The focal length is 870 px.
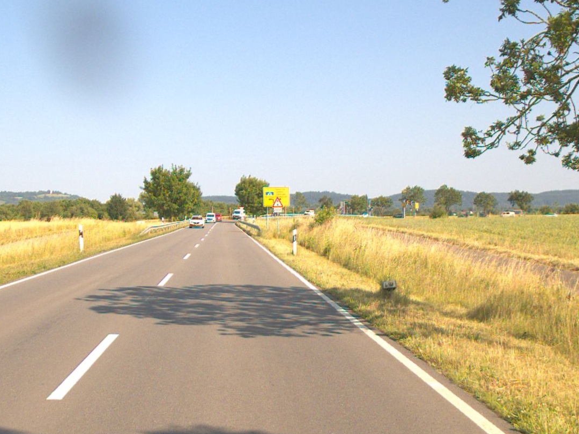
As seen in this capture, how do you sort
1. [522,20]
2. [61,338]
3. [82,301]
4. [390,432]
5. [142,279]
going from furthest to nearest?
1. [142,279]
2. [82,301]
3. [522,20]
4. [61,338]
5. [390,432]

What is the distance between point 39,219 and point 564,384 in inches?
2279

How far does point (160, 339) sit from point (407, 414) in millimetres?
4712

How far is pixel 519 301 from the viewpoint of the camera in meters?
15.1

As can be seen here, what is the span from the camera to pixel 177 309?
14.3 metres

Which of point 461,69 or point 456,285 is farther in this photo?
point 456,285

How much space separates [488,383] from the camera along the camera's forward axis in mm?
7900

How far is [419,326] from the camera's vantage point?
477 inches

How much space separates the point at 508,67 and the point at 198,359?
6.10 m

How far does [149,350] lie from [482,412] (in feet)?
14.2

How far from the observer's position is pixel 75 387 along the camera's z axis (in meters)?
7.76

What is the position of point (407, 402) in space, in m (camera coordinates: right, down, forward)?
(0.98, 1.48, 7.27)

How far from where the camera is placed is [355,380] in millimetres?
8328

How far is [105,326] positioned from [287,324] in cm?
259

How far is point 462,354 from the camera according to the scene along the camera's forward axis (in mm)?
9618

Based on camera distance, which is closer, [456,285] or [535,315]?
[535,315]

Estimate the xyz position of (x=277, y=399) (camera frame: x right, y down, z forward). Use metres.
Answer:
(-0.10, 1.47, 7.33)

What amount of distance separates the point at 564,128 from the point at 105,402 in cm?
921

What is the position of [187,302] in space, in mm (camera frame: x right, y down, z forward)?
(-1817, 1469, 15423)

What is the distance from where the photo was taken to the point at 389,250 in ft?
88.3

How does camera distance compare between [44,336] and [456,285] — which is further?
[456,285]

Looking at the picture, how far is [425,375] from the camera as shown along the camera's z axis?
8572mm

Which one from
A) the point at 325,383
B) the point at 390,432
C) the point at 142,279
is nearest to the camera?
the point at 390,432
